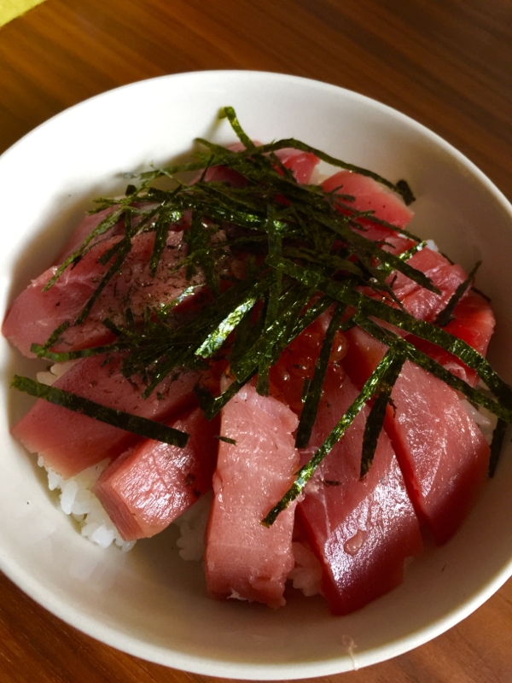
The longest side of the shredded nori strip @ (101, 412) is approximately 4.9 centimetres.
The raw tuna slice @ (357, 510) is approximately 3.0 centimetres in width.
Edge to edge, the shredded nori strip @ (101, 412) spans 0.4 centimetres.
